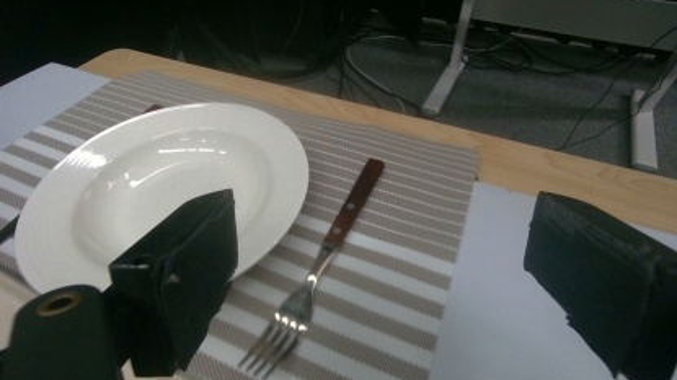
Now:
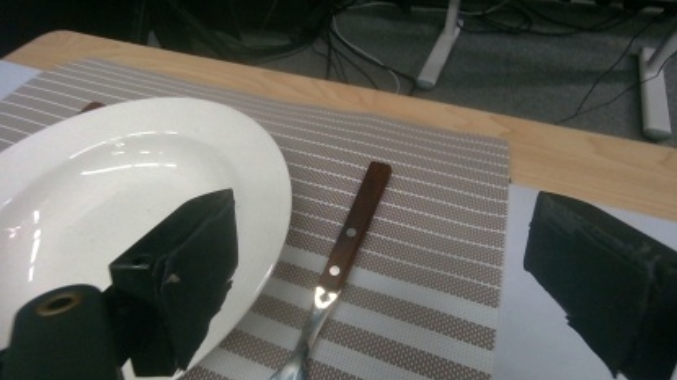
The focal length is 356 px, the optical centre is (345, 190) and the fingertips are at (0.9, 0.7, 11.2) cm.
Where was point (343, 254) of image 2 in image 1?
[343, 221]
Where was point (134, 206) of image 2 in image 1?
[192, 180]
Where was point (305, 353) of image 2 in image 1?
[312, 284]
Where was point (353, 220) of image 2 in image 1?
[352, 199]
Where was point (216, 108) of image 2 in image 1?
[255, 113]
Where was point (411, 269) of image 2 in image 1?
[393, 235]
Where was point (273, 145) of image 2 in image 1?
[298, 143]
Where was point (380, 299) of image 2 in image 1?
[369, 253]
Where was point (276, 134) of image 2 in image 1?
[298, 135]
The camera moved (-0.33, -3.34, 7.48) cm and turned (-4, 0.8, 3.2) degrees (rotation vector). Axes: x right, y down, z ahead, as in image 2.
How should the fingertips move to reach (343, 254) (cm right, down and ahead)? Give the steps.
Match in image 1: (343, 221)
Lens distortion: small
Corrected for the turn = (343, 221) rotated by (4, -0.8, -3.2) degrees = (339, 196)
Shift in y = 196 − 254 = -58 px
Pixels from centre = 196 − 190 = 6 px
Depth = (focal length × move down − pixels from centre × move ahead) ÷ shift = (356 × (-3.34) − 6 × 7.48) ÷ (-58) = (-1189.04 − 44.88) ÷ (-58) = -1233.92 ÷ (-58) = 21.3 cm
Right of the camera = (x − centre x) × depth ÷ focal length = (343 − 345) × 21.3 ÷ 356 = -0.1 cm
Down from the camera = (y − centre y) × depth ÷ focal length = (254 − 190) × 21.3 ÷ 356 = 3.8 cm
Offset = (right, down, depth) − fingertips = (-0.1, 3.8, 21.3) − (0.9, 0.7, 11.2) = (-1.0, 3.1, 10.1) cm
Is that point where the fingertips would close? no
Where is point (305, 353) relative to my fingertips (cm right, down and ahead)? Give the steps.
Match in image 1: (312, 284)
Lens distortion: small
Corrected for the turn = (312, 284) rotated by (4, -0.8, -3.2) degrees = (312, 260)
Shift in y = 260 − 353 = -93 px
Pixels from centre = 260 − 190 = 70 px
Depth = (focal length × move down − pixels from centre × move ahead) ÷ shift = (356 × (-3.34) − 70 × 7.48) ÷ (-93) = (-1189.04 − 523.6) ÷ (-93) = -1712.64 ÷ (-93) = 18.4 cm
Right of the camera = (x − centre x) × depth ÷ focal length = (305 − 345) × 18.4 ÷ 356 = -2.1 cm
Down from the camera = (y − centre y) × depth ÷ focal length = (353 − 190) × 18.4 ÷ 356 = 8.4 cm
Offset = (right, down, depth) − fingertips = (-2.1, 8.4, 18.4) − (0.9, 0.7, 11.2) = (-3.0, 7.7, 7.2) cm
Is that point where the fingertips would close? no
